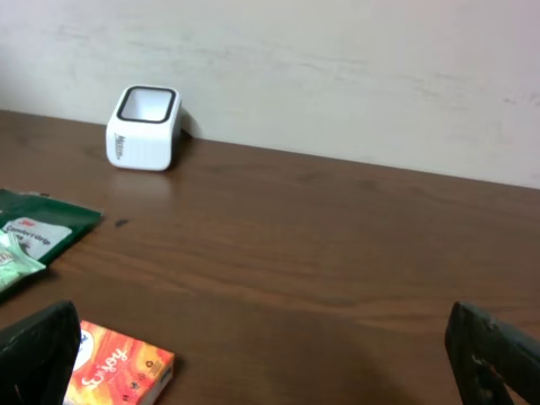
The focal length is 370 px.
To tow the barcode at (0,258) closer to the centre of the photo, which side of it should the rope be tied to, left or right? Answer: right
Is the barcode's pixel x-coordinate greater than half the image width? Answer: no
